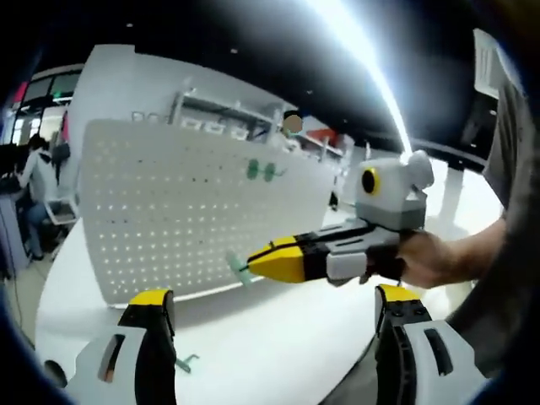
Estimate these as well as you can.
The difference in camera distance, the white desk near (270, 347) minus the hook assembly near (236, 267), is 12.4 centimetres.
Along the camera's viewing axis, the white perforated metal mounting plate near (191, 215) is 31.8 centimetres out.
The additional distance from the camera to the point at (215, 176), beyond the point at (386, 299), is 25.3 centimetres.
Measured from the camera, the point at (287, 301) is 43.2 centimetres away.
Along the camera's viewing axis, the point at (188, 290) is 35.4 centimetres out.
